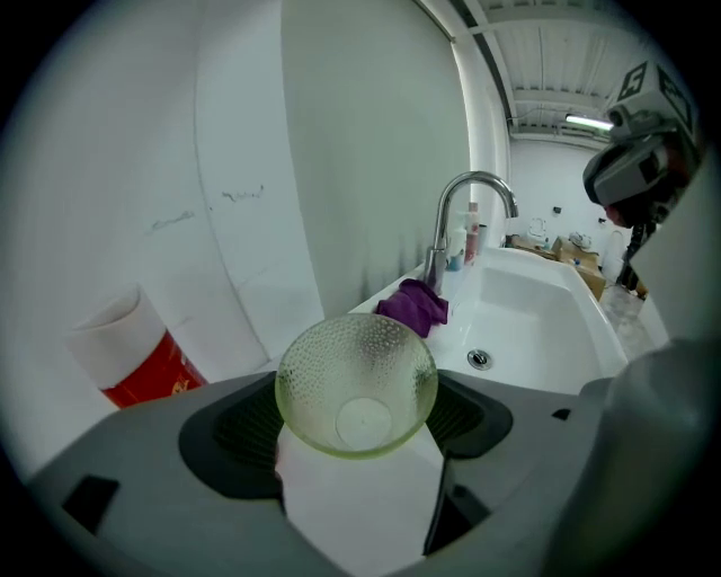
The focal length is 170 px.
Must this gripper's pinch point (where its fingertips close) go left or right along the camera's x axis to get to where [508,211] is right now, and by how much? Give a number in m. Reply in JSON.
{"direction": "right", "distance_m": 0.247}

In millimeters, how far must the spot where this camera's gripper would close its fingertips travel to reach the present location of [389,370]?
16

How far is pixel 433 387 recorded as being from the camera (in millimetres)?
79

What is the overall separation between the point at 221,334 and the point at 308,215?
11.40 inches

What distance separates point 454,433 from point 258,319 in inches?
8.53

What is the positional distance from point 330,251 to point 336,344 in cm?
34.6

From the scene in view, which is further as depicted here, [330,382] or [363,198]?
[363,198]

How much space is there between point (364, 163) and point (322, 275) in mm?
322

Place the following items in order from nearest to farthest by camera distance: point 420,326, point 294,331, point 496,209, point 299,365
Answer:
point 299,365, point 294,331, point 420,326, point 496,209

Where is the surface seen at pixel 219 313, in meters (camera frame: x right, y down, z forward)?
(-0.155, 0.028, 0.157)

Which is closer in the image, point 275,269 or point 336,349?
point 336,349

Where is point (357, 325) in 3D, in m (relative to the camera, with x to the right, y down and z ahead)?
(-0.001, 0.022, 0.103)

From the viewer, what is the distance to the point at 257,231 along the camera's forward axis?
161 millimetres

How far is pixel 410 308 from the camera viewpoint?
280mm

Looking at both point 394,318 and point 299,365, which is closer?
point 299,365

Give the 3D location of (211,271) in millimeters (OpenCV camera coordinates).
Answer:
(-150, -18, 140)

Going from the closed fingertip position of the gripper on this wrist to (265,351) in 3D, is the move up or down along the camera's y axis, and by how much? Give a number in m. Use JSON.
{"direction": "down", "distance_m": 0.032}

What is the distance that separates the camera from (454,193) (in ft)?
0.886

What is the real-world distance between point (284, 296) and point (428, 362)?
18.1 centimetres

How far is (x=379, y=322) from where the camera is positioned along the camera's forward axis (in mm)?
102

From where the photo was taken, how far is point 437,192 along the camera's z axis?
68.5 centimetres

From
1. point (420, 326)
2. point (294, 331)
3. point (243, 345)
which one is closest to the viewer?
point (243, 345)

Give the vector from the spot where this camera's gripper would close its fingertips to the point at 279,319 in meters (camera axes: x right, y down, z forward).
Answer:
(-0.112, -0.013, 0.100)

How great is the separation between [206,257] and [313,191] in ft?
0.924

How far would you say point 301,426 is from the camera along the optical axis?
76 millimetres

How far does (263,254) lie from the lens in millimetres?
172

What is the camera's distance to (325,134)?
30.5 cm
